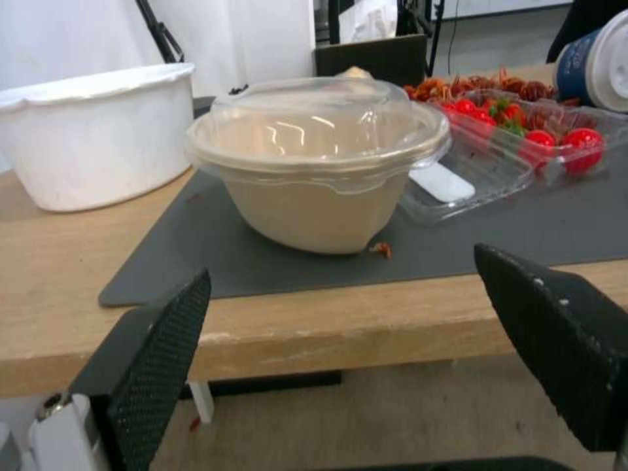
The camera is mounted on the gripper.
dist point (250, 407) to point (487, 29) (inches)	108.0
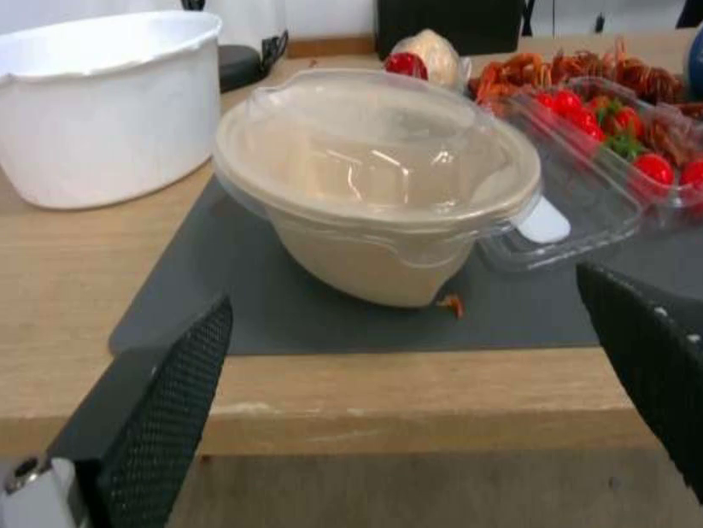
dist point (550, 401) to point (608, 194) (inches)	6.4
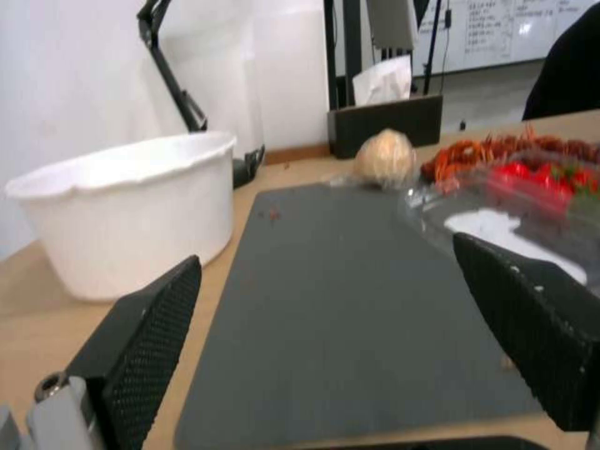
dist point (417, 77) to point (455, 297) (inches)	100.8
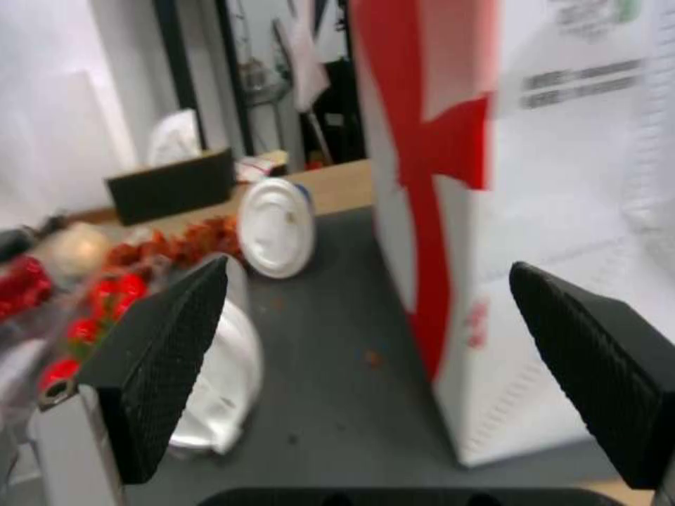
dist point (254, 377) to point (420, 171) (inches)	6.2
